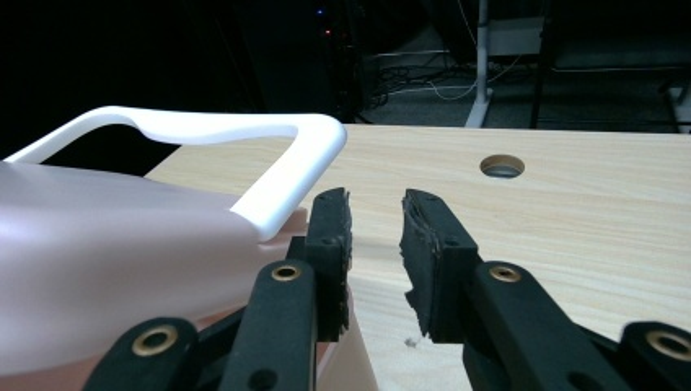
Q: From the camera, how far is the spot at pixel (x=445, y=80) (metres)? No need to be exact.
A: Roughly 1.97 metres
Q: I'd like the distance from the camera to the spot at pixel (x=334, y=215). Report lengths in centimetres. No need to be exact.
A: Roughly 9 centimetres
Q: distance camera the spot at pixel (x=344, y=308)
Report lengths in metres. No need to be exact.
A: Roughly 0.08 metres
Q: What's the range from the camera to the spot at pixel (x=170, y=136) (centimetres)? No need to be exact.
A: Roughly 21 centimetres
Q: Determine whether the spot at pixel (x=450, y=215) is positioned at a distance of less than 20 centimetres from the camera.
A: Yes
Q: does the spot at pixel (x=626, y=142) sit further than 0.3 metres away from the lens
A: Yes
